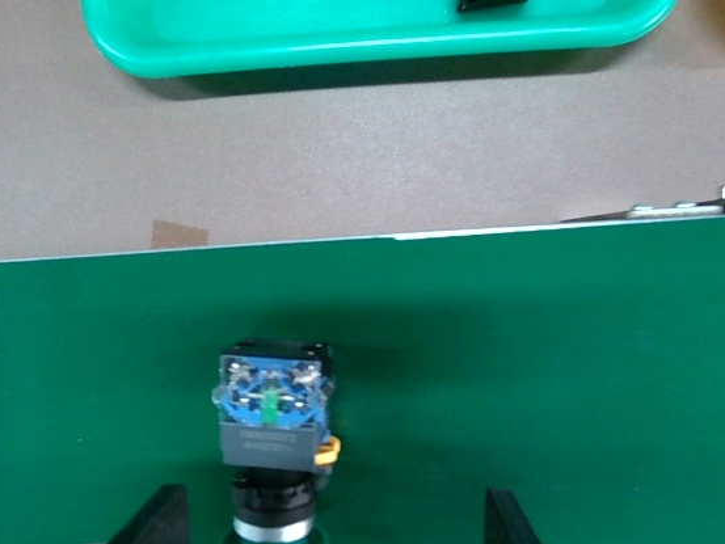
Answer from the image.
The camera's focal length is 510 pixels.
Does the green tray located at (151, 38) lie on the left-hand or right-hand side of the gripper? left
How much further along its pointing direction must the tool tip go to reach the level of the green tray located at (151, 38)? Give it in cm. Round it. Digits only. 9
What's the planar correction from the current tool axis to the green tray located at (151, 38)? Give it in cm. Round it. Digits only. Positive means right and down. [-9, -18]
